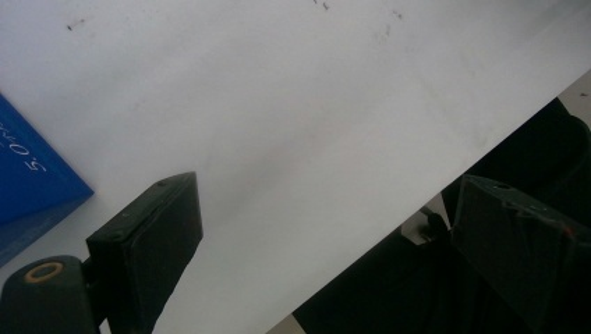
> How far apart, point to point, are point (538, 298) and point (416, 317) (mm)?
Somewhere around 305 mm.
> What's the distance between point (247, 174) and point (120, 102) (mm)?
About 87 mm, straight-line.
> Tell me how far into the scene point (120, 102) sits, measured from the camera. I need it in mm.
Somewhere near 179 mm.
